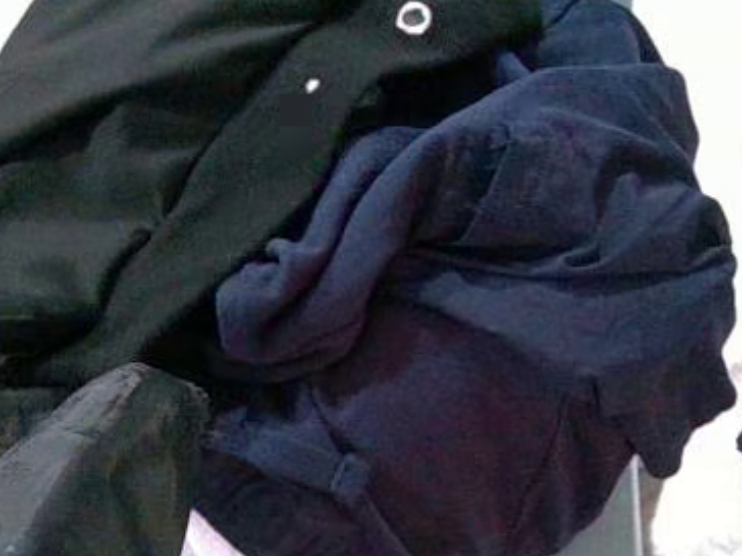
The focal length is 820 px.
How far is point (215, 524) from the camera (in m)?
0.307
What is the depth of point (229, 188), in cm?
29.3
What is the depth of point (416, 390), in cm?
28.7
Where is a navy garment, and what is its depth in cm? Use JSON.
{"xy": [494, 316], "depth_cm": 28.2}
